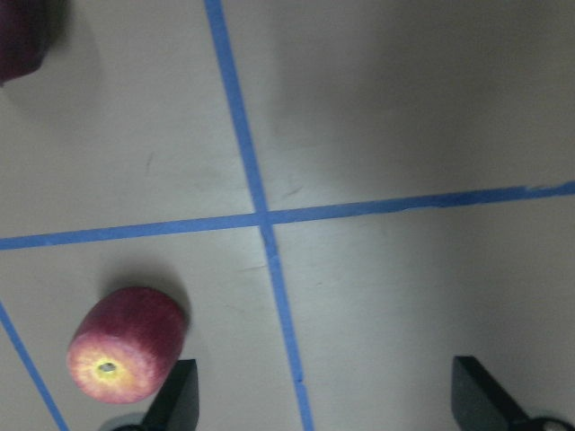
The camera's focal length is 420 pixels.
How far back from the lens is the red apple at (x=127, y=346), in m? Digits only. 0.295
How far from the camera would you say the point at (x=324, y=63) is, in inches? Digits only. 9.9
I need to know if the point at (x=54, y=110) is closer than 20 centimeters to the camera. no
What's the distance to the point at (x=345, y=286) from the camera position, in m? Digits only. 0.313
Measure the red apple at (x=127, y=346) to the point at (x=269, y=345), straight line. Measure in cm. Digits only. 11.0
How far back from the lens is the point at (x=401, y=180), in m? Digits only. 0.276
